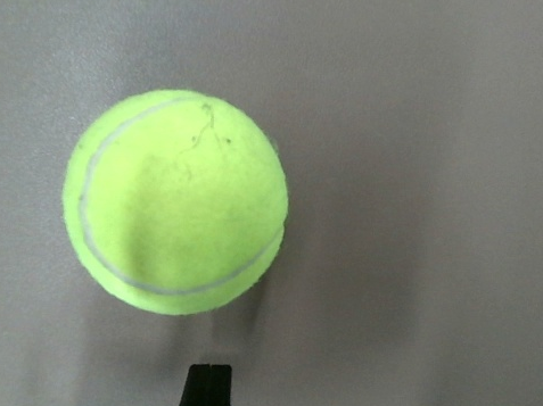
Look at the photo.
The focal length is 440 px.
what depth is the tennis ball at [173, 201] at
104 mm.
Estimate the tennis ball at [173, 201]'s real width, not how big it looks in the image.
61 mm.
